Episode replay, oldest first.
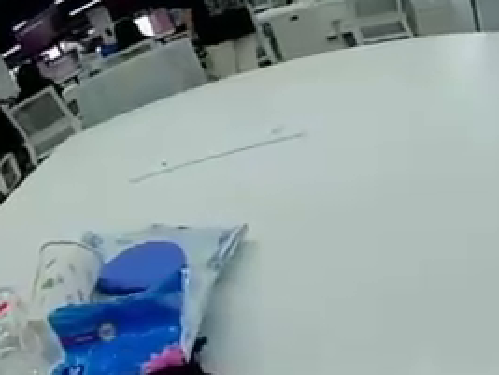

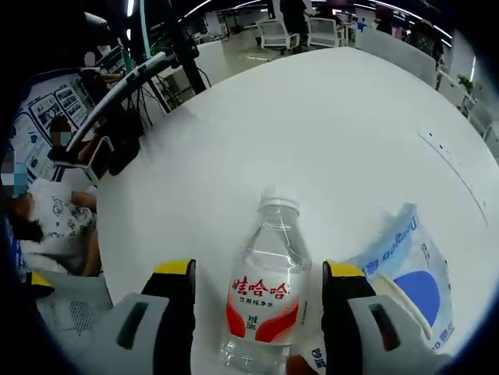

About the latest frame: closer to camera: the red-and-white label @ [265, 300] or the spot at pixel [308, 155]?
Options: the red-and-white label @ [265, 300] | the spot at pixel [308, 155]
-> the red-and-white label @ [265, 300]
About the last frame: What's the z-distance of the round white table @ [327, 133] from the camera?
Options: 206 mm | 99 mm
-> 206 mm
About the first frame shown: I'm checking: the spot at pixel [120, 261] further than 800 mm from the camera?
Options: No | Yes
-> No
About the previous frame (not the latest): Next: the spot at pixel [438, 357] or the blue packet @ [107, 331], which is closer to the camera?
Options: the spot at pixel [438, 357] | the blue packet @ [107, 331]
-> the spot at pixel [438, 357]
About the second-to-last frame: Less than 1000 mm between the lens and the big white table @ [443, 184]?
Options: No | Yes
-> Yes
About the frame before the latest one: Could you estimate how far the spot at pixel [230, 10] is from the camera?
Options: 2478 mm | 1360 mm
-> 2478 mm
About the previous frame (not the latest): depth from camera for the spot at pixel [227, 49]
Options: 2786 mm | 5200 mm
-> 2786 mm
